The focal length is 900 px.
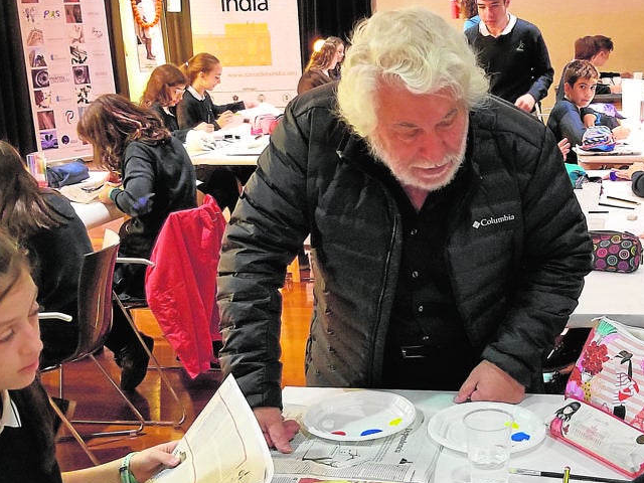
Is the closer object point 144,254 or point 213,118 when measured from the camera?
point 144,254

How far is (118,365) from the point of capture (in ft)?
14.5

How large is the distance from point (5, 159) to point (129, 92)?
22.6 feet

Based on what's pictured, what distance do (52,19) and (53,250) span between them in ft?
17.8

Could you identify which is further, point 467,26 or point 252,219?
point 467,26

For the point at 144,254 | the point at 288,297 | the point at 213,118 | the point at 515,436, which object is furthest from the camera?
the point at 213,118

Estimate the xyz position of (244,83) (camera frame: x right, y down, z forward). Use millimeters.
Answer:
(-790, -1637, 9558)

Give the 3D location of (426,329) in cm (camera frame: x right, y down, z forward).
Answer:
(22, 19, 190)

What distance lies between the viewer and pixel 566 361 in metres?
2.94

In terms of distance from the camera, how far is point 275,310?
73.1 inches

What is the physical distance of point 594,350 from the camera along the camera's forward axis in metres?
1.71

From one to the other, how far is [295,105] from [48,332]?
1835 millimetres

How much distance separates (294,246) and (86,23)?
284 inches

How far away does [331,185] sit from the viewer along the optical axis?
6.05ft

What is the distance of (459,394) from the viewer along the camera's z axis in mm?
1796

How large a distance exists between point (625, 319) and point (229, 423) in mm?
1362

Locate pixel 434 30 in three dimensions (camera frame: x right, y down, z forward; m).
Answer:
(0.21, -0.39, 1.69)

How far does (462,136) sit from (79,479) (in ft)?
3.06

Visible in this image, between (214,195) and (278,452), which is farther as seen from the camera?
(214,195)

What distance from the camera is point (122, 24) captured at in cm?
967

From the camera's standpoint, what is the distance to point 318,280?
2.00 m

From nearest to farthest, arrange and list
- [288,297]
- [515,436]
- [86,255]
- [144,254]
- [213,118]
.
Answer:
[515,436]
[86,255]
[144,254]
[288,297]
[213,118]

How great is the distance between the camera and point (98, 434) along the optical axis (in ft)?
12.2
